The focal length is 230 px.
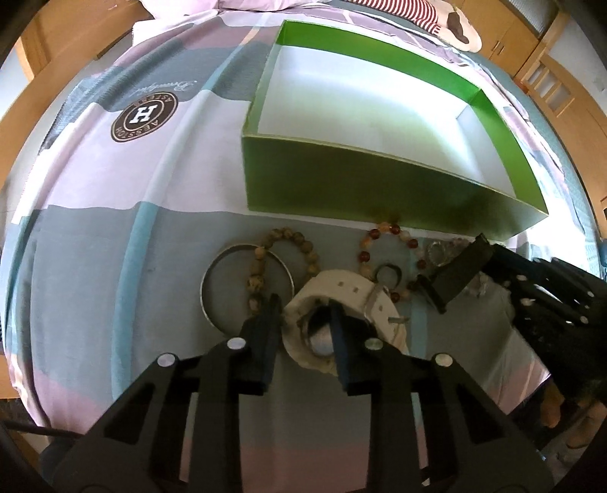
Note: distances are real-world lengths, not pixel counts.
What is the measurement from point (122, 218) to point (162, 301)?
0.243ft

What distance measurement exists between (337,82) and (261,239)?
21.7 centimetres

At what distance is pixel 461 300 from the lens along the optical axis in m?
0.160

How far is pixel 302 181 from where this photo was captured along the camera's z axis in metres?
0.124

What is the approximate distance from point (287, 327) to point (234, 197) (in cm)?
9.7

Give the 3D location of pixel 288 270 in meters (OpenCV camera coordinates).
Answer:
(-0.010, 0.019, 0.148)

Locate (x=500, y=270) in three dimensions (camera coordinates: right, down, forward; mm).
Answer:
(144, 21, 124)

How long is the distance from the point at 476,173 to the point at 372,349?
27.2 cm

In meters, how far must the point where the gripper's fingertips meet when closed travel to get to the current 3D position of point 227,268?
0.052

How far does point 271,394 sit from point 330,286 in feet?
0.263

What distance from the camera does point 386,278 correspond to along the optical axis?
6.19 inches

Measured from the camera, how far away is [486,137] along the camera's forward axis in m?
0.209

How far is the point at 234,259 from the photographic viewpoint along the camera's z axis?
144 millimetres

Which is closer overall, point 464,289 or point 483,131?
point 464,289

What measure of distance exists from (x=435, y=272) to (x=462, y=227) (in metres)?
0.048

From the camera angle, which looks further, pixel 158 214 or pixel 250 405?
pixel 158 214

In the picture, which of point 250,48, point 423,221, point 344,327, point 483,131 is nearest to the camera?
point 344,327

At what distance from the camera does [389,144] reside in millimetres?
204

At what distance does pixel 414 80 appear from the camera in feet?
0.711

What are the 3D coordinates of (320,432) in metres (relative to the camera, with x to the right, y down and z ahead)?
(0.011, 0.123, 0.112)

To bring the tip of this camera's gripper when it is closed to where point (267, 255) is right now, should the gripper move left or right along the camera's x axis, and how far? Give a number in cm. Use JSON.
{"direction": "left", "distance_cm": 2.3}

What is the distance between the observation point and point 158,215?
0.468 feet

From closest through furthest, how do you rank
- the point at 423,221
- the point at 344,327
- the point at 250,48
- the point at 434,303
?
the point at 344,327 → the point at 434,303 → the point at 423,221 → the point at 250,48

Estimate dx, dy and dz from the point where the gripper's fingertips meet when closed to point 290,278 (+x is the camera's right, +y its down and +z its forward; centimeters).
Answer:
(-0.8, -1.1, 1.6)

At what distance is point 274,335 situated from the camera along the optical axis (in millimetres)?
89

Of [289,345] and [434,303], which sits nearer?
[289,345]

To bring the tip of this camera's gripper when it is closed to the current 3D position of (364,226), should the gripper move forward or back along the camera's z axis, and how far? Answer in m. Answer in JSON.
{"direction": "forward", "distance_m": 0.037}
